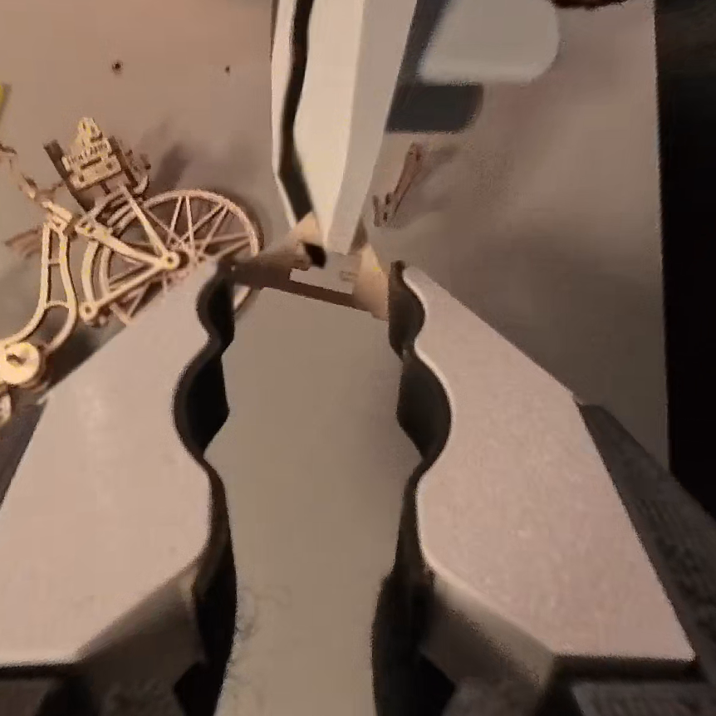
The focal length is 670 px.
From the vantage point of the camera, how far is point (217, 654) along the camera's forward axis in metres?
0.196

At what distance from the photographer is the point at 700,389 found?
313 mm

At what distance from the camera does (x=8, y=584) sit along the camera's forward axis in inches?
2.69

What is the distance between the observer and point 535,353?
0.220m

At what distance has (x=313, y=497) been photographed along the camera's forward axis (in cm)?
22.3

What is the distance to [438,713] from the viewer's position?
18.8 cm

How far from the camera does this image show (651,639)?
68 mm

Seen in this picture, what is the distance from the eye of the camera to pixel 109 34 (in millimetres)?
368
